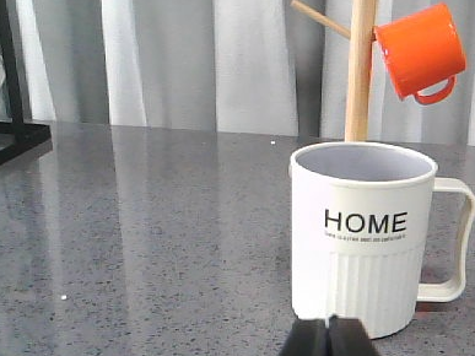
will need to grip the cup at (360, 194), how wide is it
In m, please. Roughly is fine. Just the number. 0.10
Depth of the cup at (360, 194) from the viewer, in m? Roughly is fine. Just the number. 0.31
